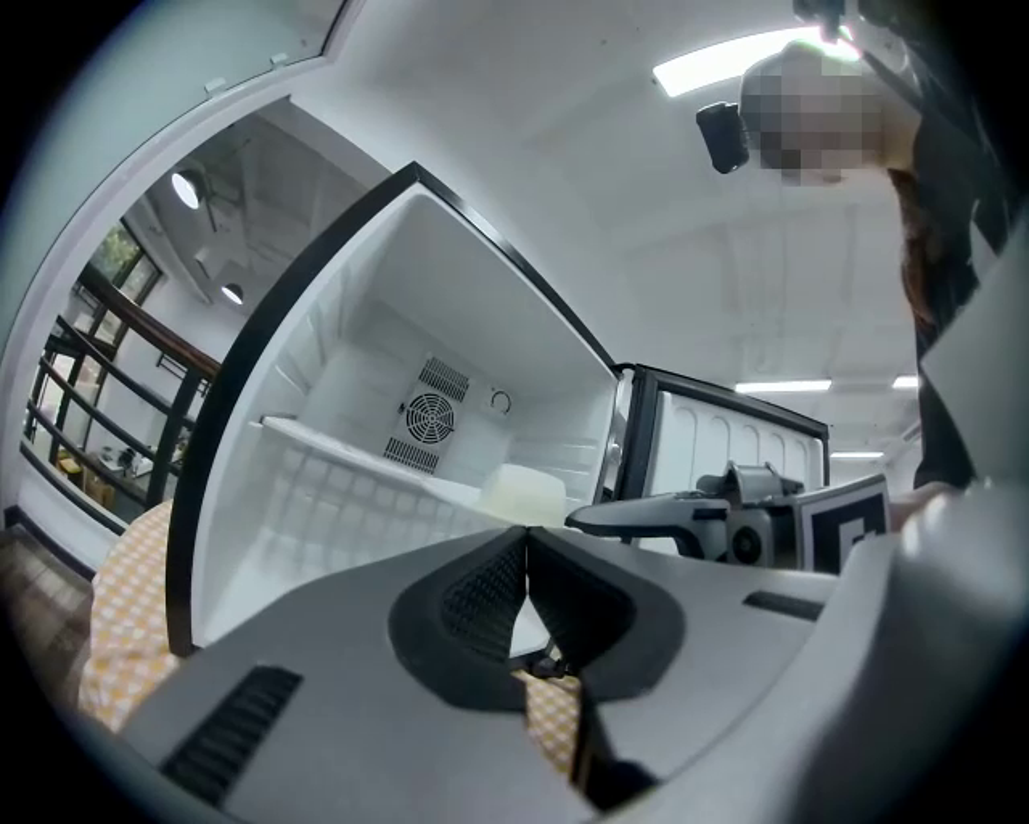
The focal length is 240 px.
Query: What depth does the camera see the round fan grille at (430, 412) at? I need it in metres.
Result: 0.382
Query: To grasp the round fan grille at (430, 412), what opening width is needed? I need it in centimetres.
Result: 7.7
